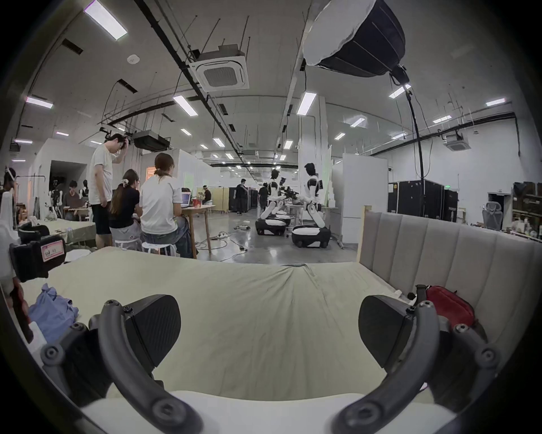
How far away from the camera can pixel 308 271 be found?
848mm

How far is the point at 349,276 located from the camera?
2.494ft

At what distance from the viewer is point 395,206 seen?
11.181 ft

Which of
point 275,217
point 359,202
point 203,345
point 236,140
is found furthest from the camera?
point 236,140

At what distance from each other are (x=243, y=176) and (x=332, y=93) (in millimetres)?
5502

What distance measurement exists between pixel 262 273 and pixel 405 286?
71.1cm

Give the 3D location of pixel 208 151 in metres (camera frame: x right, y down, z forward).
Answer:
(-3.222, -3.426, 7.457)

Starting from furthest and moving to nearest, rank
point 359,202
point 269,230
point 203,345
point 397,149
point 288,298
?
point 397,149, point 269,230, point 359,202, point 288,298, point 203,345

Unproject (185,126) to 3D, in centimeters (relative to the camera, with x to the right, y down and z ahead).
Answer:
(-404.4, -432.5, 614.0)

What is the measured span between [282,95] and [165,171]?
5.71 meters

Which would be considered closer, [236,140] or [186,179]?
[186,179]

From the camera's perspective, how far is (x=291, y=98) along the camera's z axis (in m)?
4.12

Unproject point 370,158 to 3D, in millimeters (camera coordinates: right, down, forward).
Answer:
(1893, -1121, 2565)

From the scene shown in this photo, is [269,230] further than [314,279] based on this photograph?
Yes

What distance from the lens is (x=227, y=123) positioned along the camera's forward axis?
6805 mm

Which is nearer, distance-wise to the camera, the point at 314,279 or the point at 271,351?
the point at 271,351

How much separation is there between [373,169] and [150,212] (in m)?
3.46

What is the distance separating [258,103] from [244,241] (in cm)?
566.2

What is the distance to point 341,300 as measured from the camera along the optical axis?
0.56m

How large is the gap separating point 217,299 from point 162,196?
3.666 feet

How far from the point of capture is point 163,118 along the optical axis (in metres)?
5.32

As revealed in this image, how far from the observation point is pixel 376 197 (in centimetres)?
263.1

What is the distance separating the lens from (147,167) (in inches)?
224.64
